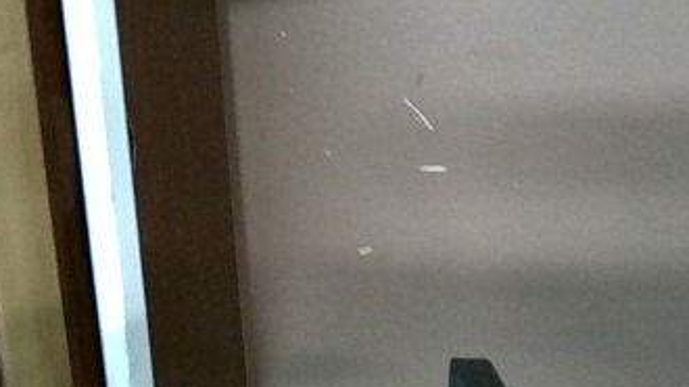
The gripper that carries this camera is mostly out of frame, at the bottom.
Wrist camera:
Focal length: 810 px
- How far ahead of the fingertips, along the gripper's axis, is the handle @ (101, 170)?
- 3.0 centimeters forward.
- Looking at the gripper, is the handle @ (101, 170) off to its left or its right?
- Left, I think.
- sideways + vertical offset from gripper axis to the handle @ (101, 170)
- The gripper should go 2.8 centimeters left and 3.7 centimeters up.
